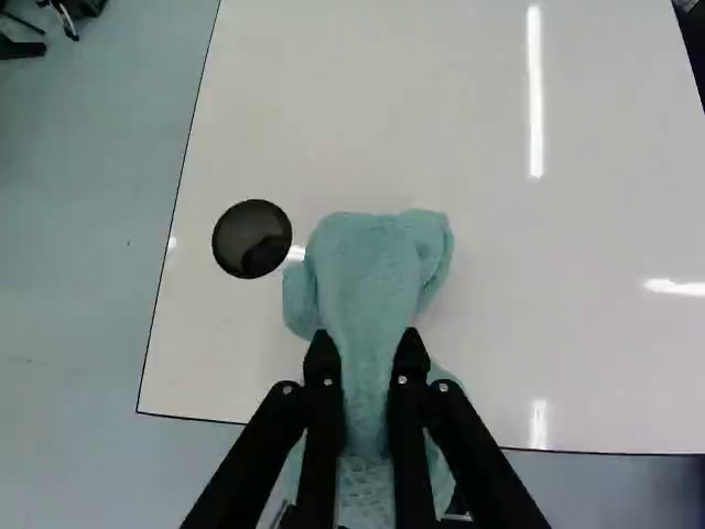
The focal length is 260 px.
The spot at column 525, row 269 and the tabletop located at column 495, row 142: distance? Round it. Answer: Straight line: 6 inches.
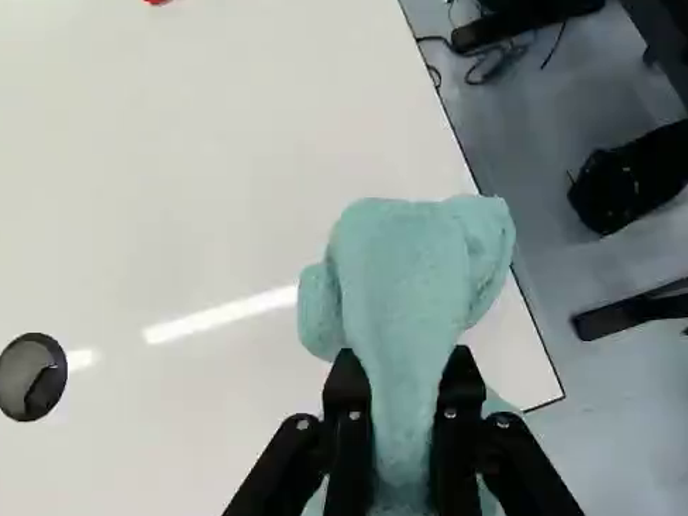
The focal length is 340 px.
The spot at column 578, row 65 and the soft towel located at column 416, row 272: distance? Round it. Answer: Straight line: 59 inches.
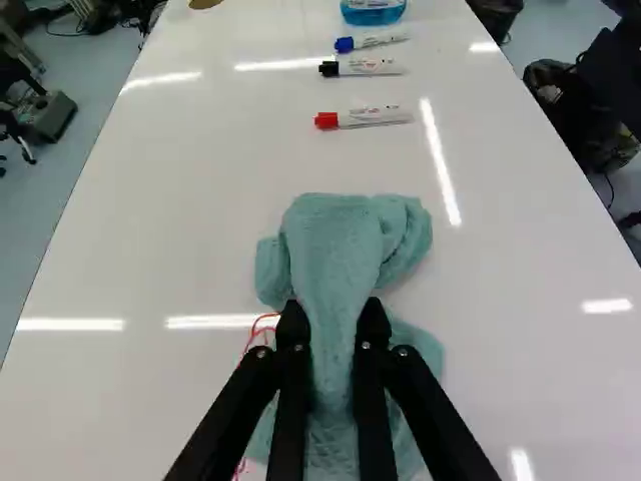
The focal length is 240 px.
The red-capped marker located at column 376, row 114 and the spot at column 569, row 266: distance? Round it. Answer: Straight line: 10 inches.
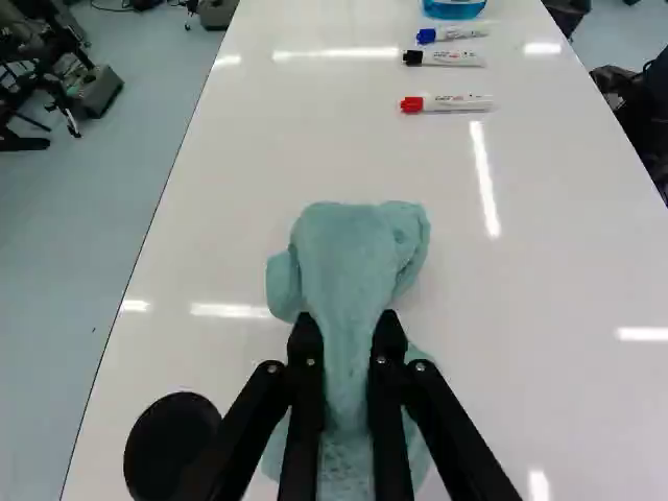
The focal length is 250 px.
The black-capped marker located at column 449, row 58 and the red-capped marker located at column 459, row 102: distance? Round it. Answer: Straight line: 4 inches.
